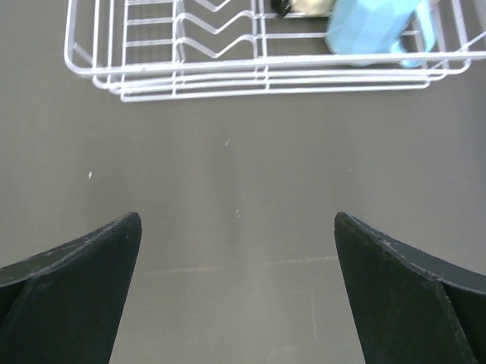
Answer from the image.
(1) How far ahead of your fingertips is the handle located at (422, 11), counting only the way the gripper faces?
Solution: about 25.0 centimetres
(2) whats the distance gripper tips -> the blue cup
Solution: about 27.3 centimetres
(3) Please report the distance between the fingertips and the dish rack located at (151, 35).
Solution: about 35.8 centimetres
